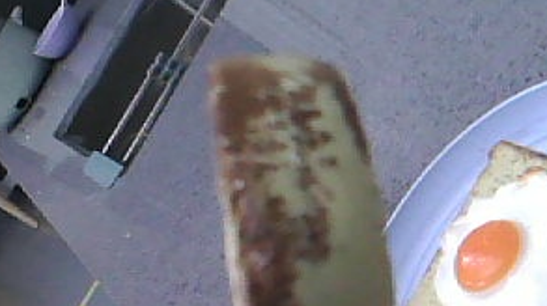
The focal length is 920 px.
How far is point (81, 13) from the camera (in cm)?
209.5
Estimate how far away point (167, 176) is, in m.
0.989
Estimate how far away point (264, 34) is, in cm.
97.3
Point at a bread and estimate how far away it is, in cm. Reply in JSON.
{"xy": [303, 211], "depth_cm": 10.0}
